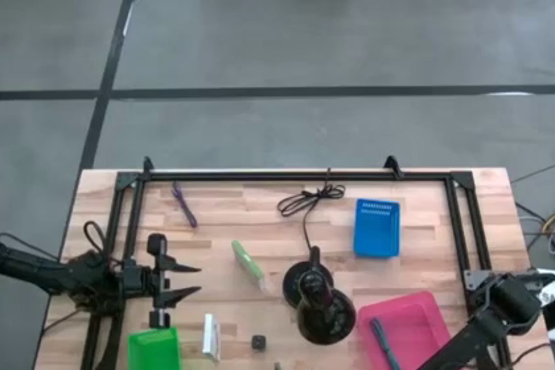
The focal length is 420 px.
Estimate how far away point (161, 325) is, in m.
0.81
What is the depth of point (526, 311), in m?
0.65
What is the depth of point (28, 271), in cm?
80.8
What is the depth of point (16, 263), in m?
0.80
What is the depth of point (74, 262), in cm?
77.1
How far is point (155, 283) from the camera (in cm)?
83.2
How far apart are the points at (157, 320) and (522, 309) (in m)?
0.62
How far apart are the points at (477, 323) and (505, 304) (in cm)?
7.6
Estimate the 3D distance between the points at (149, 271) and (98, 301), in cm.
18.6
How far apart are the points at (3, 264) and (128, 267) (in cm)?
25.0
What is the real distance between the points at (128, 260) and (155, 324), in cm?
12.8
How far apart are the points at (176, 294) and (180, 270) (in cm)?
4.6
